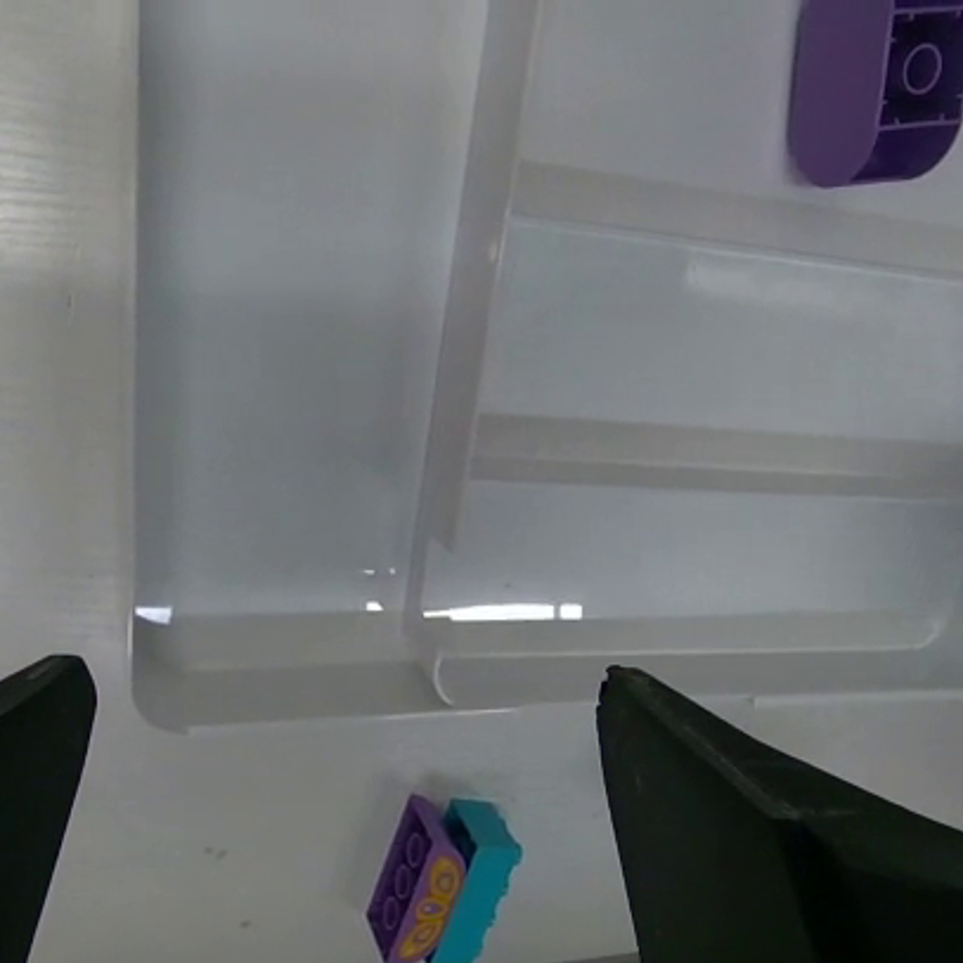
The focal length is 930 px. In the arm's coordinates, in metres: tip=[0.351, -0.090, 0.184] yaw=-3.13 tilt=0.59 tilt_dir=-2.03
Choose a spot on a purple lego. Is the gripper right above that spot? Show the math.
Purple lego: pixel (417, 888)
Going straight down, the gripper lands at: (209, 447)
Offset right in the image ~ 0.067 m
Offset up in the image ~ -0.174 m
Image right, in the arm's axes = (cos(yaw), sin(yaw)) = (cos(-3.13), sin(-3.13)) = (-1.000, -0.012)
Image up, in the arm's axes = (-sin(yaw), cos(yaw)) = (0.012, -1.000)
Move = offset right * image right + offset up * image up = 0.067 * (-1.000, -0.012) + (-0.174) * (0.012, -1.000) = (-0.069, 0.173) m
New position = tip + move = (0.351, -0.090) + (-0.069, 0.173) = (0.282, 0.083) m
Distance to move = sqrt((-0.069)**2 + 0.173**2) = 0.186 m
Lined up (within 0.02 m)? 0.186 >= 0.02, so no
